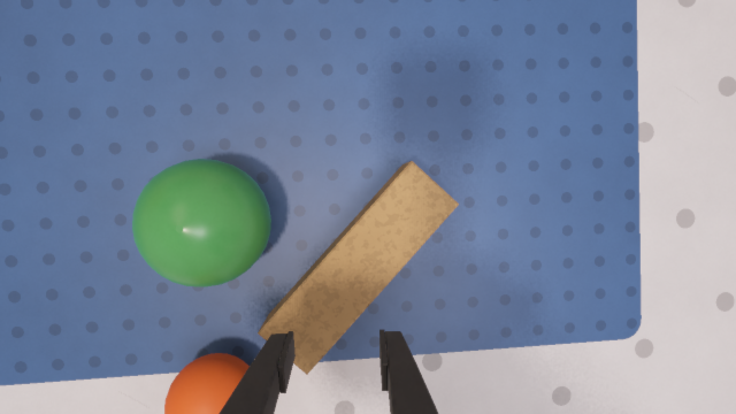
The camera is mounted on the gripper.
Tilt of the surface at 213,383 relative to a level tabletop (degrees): 49
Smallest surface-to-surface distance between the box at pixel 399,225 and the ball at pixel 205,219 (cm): 2.2
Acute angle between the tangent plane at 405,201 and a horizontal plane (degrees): 0
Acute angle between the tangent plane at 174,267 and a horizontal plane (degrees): 36
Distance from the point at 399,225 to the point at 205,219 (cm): 8.3
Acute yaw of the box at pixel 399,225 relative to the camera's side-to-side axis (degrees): 48
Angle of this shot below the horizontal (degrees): 86
